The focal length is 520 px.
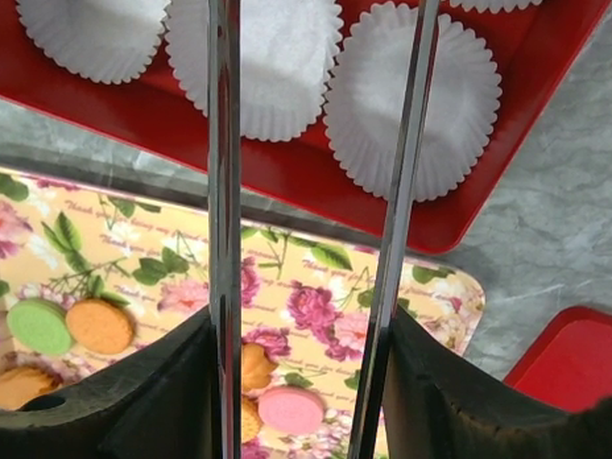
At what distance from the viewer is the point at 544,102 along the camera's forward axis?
17.0 cm

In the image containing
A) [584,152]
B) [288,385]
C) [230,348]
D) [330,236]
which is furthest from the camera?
[288,385]

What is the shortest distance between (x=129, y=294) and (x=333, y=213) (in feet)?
0.556

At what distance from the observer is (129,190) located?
0.285m

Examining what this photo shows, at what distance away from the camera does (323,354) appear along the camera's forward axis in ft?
1.065

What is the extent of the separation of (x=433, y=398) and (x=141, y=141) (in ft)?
0.522

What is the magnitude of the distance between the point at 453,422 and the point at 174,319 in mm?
281

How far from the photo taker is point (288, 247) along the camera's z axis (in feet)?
0.941

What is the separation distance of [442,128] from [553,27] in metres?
0.062

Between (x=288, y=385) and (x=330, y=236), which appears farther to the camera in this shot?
(x=288, y=385)

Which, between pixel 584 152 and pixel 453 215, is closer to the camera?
pixel 453 215

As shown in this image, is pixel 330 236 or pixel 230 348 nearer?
pixel 230 348

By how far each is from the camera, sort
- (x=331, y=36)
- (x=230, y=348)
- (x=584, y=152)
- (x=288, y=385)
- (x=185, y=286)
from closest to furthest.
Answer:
(x=230, y=348)
(x=331, y=36)
(x=584, y=152)
(x=185, y=286)
(x=288, y=385)

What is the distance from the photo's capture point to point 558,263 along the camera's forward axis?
27.5 centimetres

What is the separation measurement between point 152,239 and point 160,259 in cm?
1.3

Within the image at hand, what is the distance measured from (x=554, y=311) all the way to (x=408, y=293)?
8.6 centimetres

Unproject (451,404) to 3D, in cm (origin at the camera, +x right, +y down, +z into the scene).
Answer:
(2.1, 2.5, 7.2)

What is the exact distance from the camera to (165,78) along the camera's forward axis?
0.245m

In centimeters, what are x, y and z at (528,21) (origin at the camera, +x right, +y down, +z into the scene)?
(9.0, -8.4, 20.8)

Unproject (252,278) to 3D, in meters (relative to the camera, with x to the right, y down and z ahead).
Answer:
(-0.031, 0.029, 0.300)

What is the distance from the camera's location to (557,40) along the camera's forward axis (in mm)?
179

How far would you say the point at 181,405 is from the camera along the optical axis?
94 mm

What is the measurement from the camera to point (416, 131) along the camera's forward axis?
0.130 m
